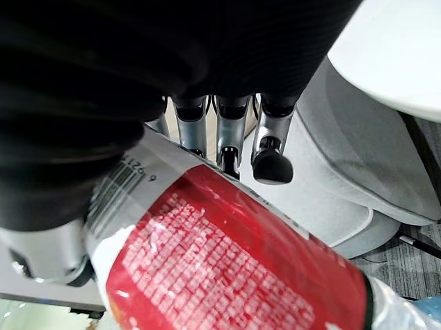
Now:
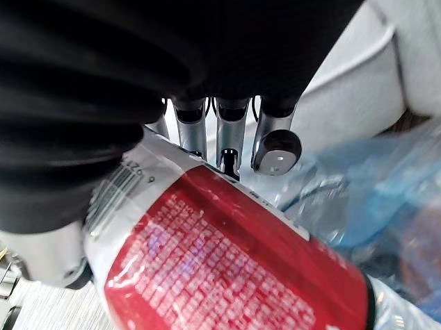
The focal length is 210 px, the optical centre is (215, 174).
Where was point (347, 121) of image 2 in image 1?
[380, 237]
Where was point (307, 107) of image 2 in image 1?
[352, 241]
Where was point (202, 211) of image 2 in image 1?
moved
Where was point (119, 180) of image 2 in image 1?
moved
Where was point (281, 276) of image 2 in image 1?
moved
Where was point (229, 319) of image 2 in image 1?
moved
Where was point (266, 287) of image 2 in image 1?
moved
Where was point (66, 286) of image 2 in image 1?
on the gripper
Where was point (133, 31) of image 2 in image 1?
on the gripper
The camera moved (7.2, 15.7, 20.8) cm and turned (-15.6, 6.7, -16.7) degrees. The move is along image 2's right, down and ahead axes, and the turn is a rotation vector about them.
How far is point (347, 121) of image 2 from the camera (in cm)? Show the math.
Match in image 1: (380, 237)
Lens distortion: small
Corrected for the turn = (380, 237) rotated by (15.6, -6.7, 16.7) degrees = (321, 211)
Disparity in y = 211 - 121 = 90 px
Pixels from centre = 211 - 174 = 37 px
Depth = (focal length * move down - pixels from centre * move ahead) / disparity = (210 * 15.7 - 37 * 20.8) / 90 = (3297 - 769.6) / 90 = 2527.4 / 90 = 28.1 cm
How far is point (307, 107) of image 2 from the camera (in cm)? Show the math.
Match in image 1: (352, 241)
Lens distortion: small
Corrected for the turn = (352, 241) rotated by (15.6, -6.7, 16.7) degrees = (298, 209)
Disparity in y = 209 - 107 = 102 px
Pixels from centre = 209 - 174 = 35 px
Depth = (focal length * move down - pixels from centre * move ahead) / disparity = (210 * 15.7 - 35 * 20.8) / 102 = (3297 - 728) / 102 = 2569 / 102 = 25.2 cm
